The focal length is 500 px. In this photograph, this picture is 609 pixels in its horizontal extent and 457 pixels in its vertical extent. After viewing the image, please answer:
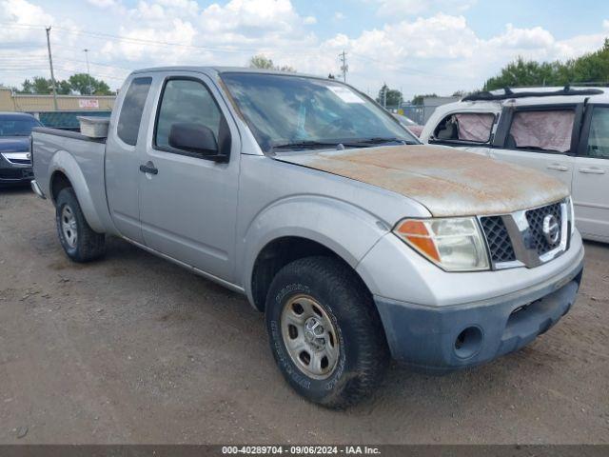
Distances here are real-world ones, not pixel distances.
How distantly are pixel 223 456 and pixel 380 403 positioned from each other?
932mm

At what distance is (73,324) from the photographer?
12.6ft

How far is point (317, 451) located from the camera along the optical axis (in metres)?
2.45

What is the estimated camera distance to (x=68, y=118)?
948 inches

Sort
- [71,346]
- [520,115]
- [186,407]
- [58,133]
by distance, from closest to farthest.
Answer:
[186,407], [71,346], [58,133], [520,115]

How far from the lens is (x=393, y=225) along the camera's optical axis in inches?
91.1

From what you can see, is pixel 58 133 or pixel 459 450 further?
pixel 58 133

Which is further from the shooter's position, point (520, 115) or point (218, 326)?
point (520, 115)

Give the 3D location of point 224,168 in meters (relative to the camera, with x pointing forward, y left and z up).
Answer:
(3.19, 0.51, 0.38)

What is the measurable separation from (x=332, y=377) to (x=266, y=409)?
439 mm

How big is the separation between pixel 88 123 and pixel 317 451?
3.65 meters

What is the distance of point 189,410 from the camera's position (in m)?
2.77

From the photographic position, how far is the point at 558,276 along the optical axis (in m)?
2.61

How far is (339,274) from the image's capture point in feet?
8.33

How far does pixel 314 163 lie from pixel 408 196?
0.69 meters

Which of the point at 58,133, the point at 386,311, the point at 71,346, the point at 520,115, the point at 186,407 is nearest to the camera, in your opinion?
the point at 386,311

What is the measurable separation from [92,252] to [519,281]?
4.25 metres

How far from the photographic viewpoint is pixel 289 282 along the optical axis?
108 inches

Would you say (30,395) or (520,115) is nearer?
(30,395)

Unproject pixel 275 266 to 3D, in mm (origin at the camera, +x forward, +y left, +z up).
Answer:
(3115, 180, -234)

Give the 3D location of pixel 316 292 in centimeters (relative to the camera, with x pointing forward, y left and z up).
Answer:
(257, -6, -33)

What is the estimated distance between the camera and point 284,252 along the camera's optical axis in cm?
303

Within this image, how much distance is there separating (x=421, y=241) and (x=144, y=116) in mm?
2691
